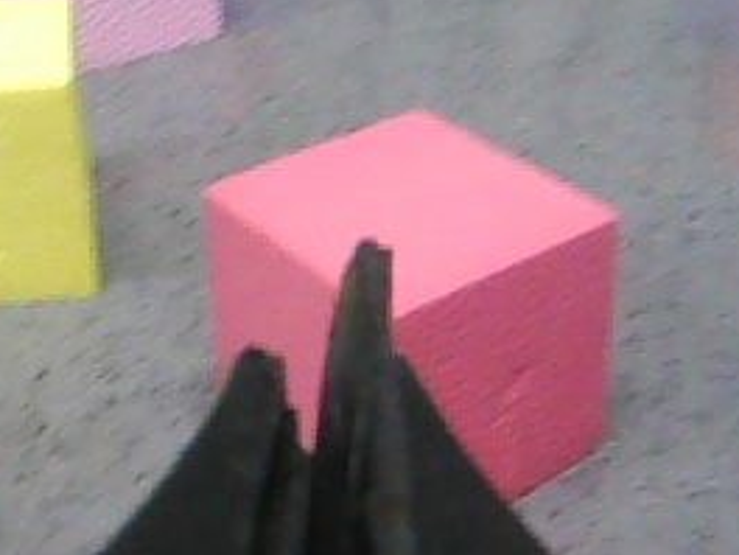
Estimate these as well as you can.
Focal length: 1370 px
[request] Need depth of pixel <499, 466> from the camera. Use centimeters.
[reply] Along the camera's viewing axis, pixel <499, 466> is 28.0 centimeters out.
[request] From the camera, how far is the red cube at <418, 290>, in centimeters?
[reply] Looking through the camera, the red cube at <418, 290> is about 24.8 centimeters away.
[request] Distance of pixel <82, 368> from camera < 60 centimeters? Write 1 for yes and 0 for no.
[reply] 1
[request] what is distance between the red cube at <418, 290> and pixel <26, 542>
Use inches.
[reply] Going straight from the red cube at <418, 290> to pixel <26, 542> covers 3.8 inches.
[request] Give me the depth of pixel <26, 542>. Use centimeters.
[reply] In this image, the depth of pixel <26, 542> is roughly 27.9 centimeters.
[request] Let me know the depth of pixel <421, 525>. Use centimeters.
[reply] The range from the camera to pixel <421, 525> is 9.1 centimeters.
